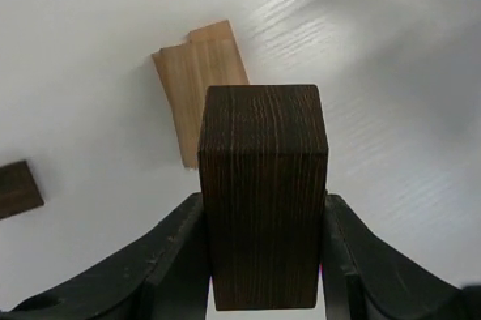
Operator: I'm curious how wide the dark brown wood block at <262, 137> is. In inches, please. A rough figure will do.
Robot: ~1 inch.
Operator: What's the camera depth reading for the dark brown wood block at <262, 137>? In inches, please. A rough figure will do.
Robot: ~5 inches.
